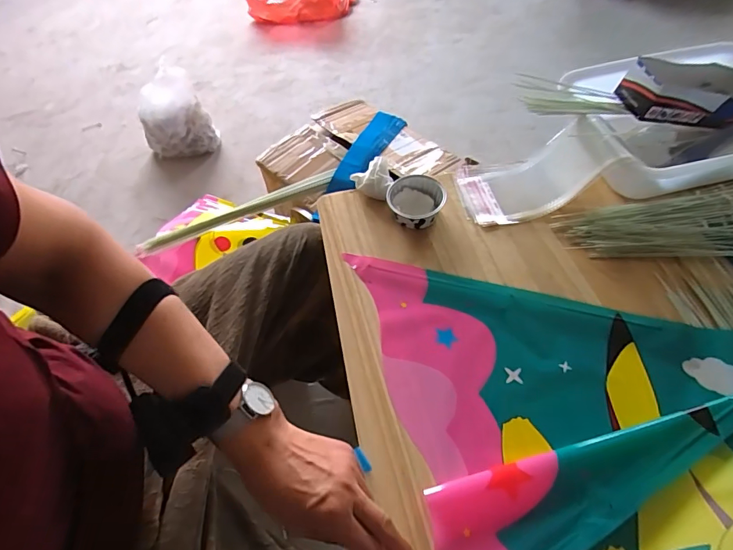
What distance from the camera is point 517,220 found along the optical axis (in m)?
0.634

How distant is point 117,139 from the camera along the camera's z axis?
68.10 inches

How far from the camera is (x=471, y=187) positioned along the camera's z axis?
2.214 ft

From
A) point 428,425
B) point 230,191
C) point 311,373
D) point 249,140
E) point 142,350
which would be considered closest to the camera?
point 142,350

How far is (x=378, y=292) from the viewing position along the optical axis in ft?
1.890

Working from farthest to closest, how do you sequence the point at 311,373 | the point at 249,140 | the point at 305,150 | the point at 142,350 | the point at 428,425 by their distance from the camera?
the point at 249,140
the point at 305,150
the point at 311,373
the point at 428,425
the point at 142,350

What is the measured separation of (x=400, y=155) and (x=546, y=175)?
1.424 feet

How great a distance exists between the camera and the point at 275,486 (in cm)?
35.6

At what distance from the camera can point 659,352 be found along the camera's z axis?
51.1 centimetres

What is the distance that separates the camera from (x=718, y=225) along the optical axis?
1.941 feet

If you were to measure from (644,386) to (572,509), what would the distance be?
0.564 feet

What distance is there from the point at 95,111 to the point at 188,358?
192.3 centimetres

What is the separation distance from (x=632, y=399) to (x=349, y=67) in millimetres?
1837

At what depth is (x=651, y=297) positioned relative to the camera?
551mm

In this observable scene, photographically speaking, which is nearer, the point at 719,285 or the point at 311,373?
the point at 719,285

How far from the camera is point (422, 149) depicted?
1.064 metres

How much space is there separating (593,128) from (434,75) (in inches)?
48.74

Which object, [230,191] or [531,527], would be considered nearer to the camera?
[531,527]

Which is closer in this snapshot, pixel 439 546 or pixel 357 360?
pixel 439 546

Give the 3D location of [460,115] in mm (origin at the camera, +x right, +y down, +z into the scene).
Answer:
(356, -604, 1678)

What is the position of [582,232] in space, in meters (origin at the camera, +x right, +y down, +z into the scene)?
(0.298, -0.059, 0.610)

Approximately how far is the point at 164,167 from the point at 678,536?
5.539ft

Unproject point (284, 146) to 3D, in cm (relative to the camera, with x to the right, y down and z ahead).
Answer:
(-19.5, -30.7, 105.2)
